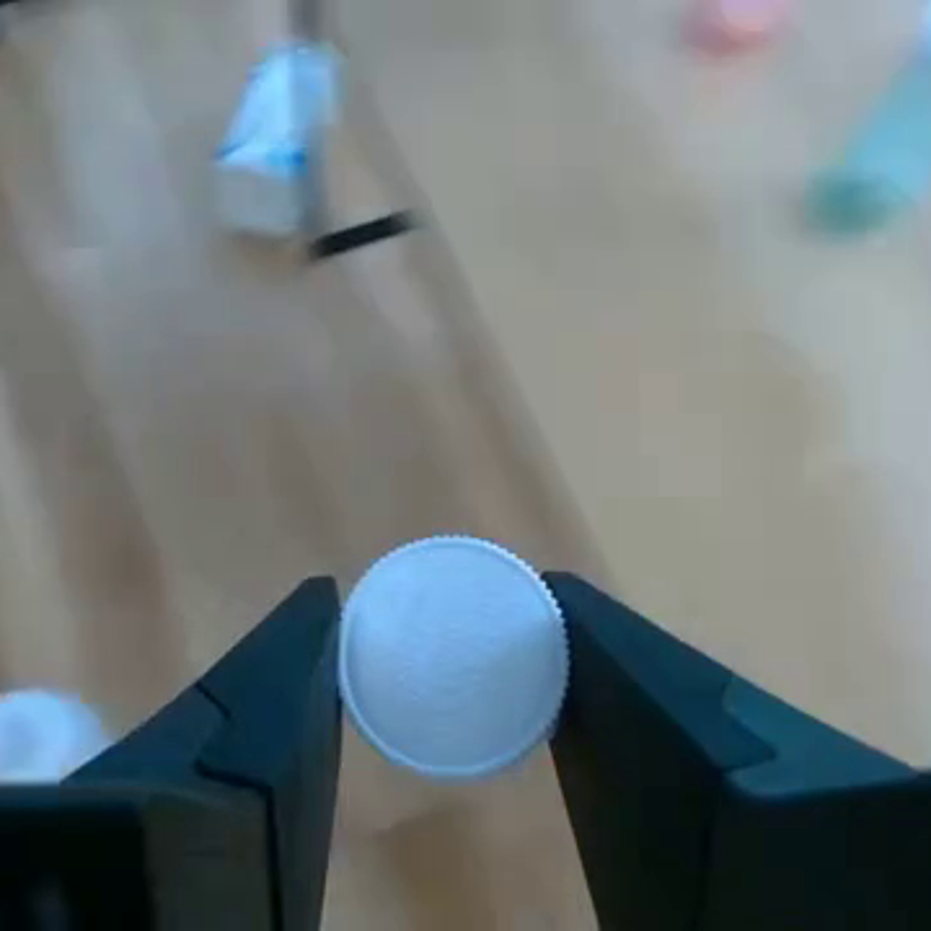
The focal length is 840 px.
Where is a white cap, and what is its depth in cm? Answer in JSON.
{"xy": [456, 634], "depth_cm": 9.1}
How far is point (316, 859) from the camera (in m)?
0.082
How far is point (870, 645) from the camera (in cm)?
19.7
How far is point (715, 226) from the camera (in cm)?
24.0
